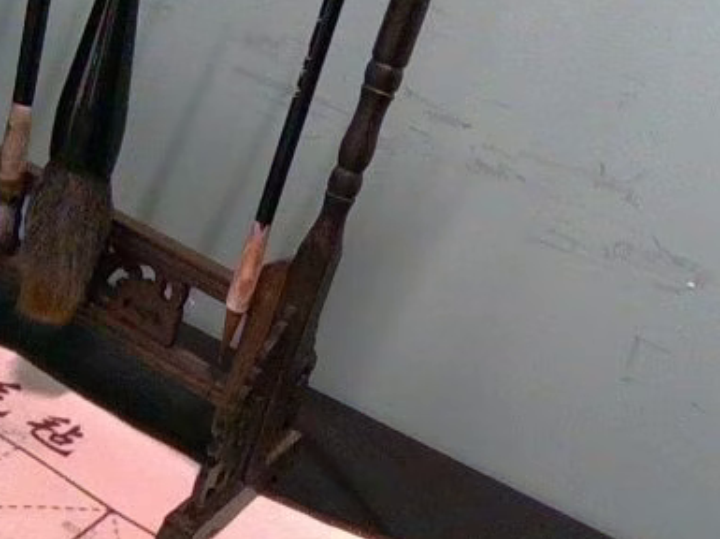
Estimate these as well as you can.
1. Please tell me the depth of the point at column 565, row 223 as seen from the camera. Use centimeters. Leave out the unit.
38.0
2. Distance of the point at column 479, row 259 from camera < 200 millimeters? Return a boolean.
False
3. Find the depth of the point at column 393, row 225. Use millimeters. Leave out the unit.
413
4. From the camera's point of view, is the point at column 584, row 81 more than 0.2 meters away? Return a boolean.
True
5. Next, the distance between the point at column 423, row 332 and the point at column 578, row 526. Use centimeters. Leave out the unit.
14.2
